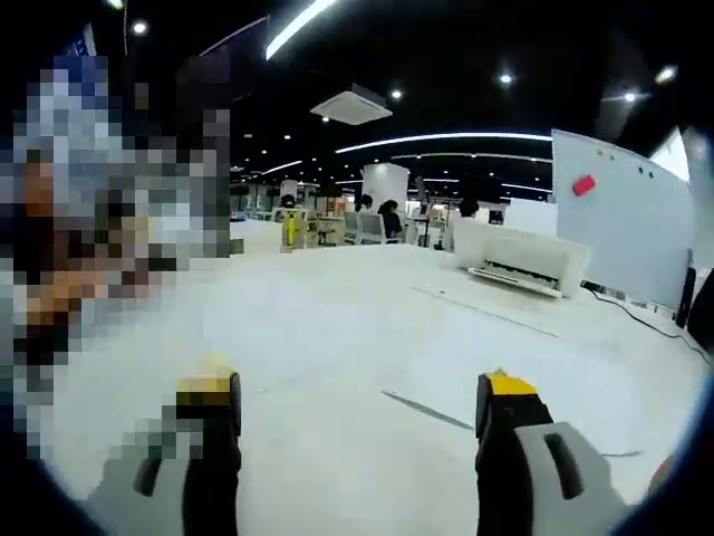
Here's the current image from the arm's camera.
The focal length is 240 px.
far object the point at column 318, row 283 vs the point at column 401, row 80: The point at column 401, row 80.
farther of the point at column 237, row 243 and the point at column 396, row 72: The point at column 396, row 72.
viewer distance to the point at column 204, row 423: 56 millimetres.
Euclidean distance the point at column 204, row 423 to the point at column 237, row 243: 1992 millimetres.
